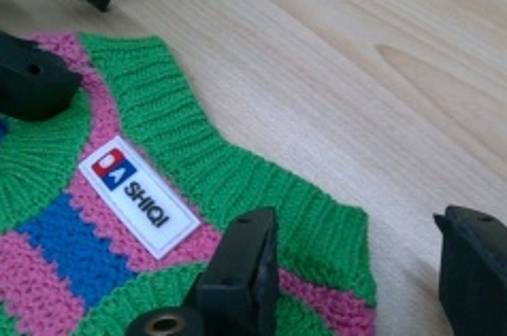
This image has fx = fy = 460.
Edge to edge, the white label at [150, 209] spans 14 millimeters.
